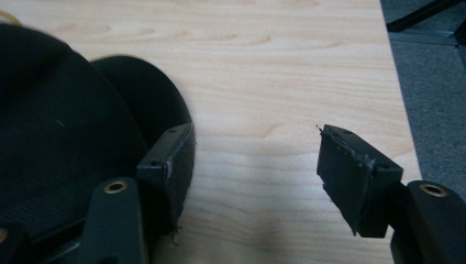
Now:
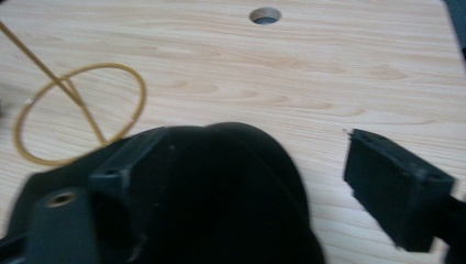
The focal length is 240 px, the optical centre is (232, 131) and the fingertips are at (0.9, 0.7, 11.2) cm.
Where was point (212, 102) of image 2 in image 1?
[102, 43]
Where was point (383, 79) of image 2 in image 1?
[294, 8]
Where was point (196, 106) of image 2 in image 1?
[82, 47]
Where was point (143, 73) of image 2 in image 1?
[23, 17]
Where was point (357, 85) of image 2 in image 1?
[266, 15]
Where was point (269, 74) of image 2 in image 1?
[172, 10]
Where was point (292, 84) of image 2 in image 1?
[196, 18]
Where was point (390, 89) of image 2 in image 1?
[300, 16]
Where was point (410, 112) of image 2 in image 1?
[318, 37]
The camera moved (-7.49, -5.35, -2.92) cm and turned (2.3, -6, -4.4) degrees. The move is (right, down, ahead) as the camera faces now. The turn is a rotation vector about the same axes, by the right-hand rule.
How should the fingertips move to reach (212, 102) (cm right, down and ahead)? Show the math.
In image 1: (102, 43)
Lens distortion: small
With the camera's turn undone = (102, 43) rotated by (-2.3, 6, 4.4) degrees = (141, 49)
Parallax in x = 141 - 212 = -71 px
Pixels from centre = 141 - 232 = -91 px
Depth = (focal length * move right - pixels from centre * move ahead) / parallax = (240 * (-7.49) - (-91) * (-2.92)) / (-71) = (-1797.6 - 265.72) / (-71) = -2063.32 / (-71) = 29.1 cm
Right of the camera = (x - centre x) * depth / focal length = (212 - 232) * 29.1 / 240 = -2.4 cm
Down from the camera = (y - centre y) * depth / focal length = (102 - 131) * 29.1 / 240 = -3.5 cm
From the fingertips = (right, down, depth) - fingertips = (-2.4, -3.5, 29.1) - (0.9, 0.7, 11.2) = (-3.3, -4.2, 17.9) cm
Between the fingers? no
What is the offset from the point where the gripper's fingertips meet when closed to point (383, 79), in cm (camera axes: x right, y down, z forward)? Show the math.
In image 1: (294, 8)
Lens distortion: small
With the camera's turn undone = (294, 8) rotated by (-2.3, 6, 4.4) degrees = (329, 22)
Parallax in y = 22 - 79 = -57 px
Pixels from centre = 22 - 131 = -109 px
Depth = (focal length * move down - pixels from centre * move ahead) / parallax = (240 * (-5.35) - (-109) * (-2.92)) / (-57) = (-1284 - 318.28) / (-57) = -1602.28 / (-57) = 28.1 cm
Right of the camera = (x - centre x) * depth / focal length = (383 - 232) * 28.1 / 240 = 17.7 cm
Down from the camera = (y - centre y) * depth / focal length = (79 - 131) * 28.1 / 240 = -6.1 cm
From the fingertips = (right, down, depth) - fingertips = (17.7, -6.1, 28.1) - (0.9, 0.7, 11.2) = (16.8, -6.8, 16.9) cm
Between the fingers? no
